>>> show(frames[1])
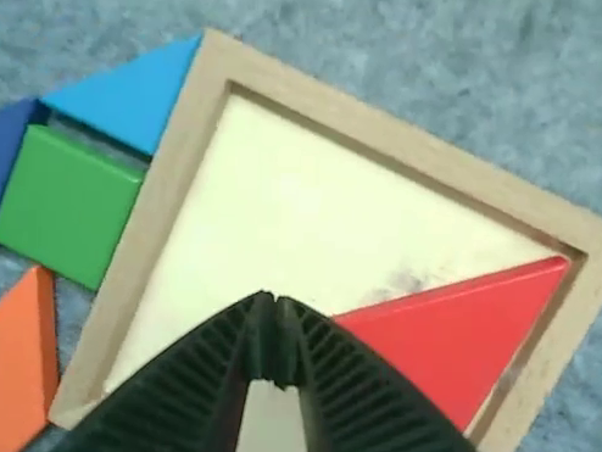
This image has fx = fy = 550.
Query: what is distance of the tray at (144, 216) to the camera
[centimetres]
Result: I'd estimate 14.6 centimeters.
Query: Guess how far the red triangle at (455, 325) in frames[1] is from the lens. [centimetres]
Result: The camera is 14.3 centimeters from the red triangle at (455, 325) in frames[1].
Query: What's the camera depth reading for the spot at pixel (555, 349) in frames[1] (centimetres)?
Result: 14.1 centimeters or so.
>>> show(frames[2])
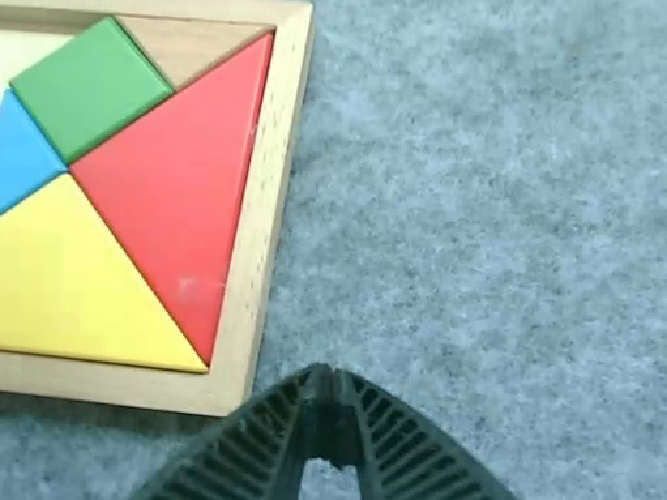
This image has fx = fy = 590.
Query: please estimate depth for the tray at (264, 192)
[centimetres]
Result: Looks like 15.7 centimeters.
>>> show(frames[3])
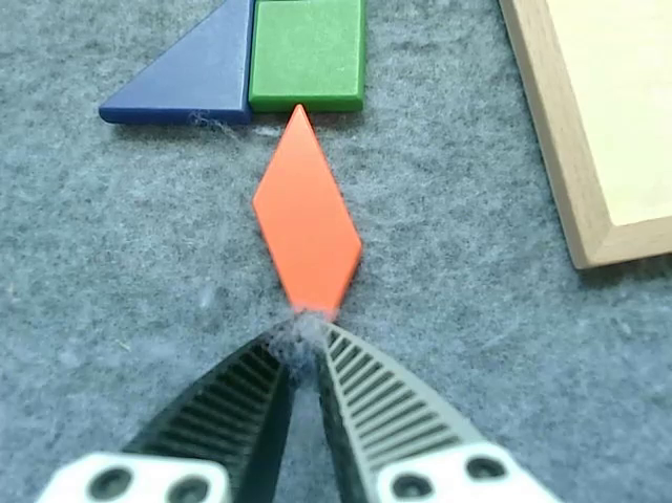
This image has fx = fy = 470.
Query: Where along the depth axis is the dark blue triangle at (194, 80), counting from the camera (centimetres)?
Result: The dark blue triangle at (194, 80) sits about 14.4 centimeters away.
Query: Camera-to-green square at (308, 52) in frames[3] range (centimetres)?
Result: It's about 14.2 centimeters away.
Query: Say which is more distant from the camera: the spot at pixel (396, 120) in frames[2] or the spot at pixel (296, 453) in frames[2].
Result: The spot at pixel (396, 120) in frames[2] is further.
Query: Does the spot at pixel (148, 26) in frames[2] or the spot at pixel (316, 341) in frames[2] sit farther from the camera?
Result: I'd go with the spot at pixel (148, 26) in frames[2].
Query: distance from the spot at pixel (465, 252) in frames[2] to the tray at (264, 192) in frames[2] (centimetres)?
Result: They're about 5.6 centimeters apart.
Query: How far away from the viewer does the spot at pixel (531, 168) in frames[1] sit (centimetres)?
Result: Its depth is about 14.3 centimeters.
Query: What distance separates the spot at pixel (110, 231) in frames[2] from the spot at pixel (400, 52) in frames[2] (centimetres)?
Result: They're about 9.7 centimeters apart.
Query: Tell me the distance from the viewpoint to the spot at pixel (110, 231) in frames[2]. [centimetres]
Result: Somewhere near 15.6 centimeters.
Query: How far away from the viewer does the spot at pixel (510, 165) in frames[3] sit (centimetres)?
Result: Maybe 14.2 centimeters.
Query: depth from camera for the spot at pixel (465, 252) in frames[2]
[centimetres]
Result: Roughly 15.5 centimeters.
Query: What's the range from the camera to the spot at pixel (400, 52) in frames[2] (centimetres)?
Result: It's roughly 17.7 centimeters from the lens.
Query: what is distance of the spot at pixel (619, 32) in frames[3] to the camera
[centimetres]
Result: That's 14.4 centimeters.
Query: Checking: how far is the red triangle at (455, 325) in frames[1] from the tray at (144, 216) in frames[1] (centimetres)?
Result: Close to 8.6 centimeters.
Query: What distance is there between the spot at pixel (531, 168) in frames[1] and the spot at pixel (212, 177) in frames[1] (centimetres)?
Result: The distance is about 8.5 centimeters.
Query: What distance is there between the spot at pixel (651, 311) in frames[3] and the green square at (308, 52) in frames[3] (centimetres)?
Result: The distance is about 12.3 centimeters.
